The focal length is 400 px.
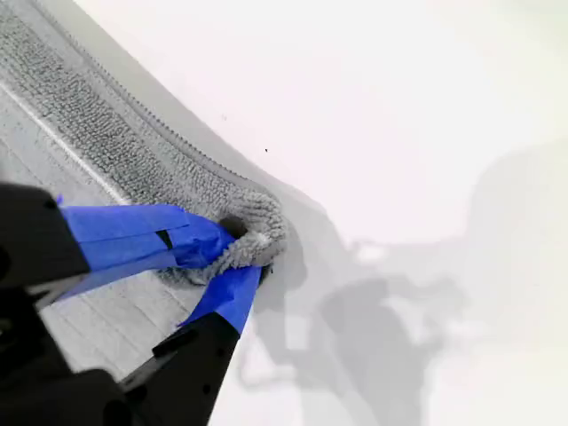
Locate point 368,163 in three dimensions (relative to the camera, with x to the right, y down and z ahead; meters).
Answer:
(0.029, -0.017, 0.142)

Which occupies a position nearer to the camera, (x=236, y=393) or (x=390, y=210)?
(x=390, y=210)

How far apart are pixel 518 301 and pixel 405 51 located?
3.82 inches

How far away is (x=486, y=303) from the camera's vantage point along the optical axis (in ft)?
0.494

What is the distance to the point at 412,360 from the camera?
0.557 feet

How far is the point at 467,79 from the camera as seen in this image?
12.1cm

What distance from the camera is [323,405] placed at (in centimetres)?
19.2

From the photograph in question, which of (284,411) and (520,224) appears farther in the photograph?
(284,411)

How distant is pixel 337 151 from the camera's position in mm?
144

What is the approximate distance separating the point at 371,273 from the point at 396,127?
0.192 feet

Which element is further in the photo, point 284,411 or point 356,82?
point 284,411

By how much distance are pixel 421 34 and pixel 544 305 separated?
0.103 m

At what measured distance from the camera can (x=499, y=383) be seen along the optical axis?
162mm

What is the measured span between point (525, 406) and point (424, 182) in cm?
10.4

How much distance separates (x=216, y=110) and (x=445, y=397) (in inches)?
6.01

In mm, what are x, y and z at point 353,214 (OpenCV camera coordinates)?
(25, 1, 151)

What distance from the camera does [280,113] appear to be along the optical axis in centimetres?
14.5

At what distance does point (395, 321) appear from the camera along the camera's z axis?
0.540 feet

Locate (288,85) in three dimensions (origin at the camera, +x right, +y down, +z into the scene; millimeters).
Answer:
(1, -44, 140)

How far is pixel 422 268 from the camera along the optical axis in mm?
152

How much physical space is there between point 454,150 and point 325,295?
0.077m
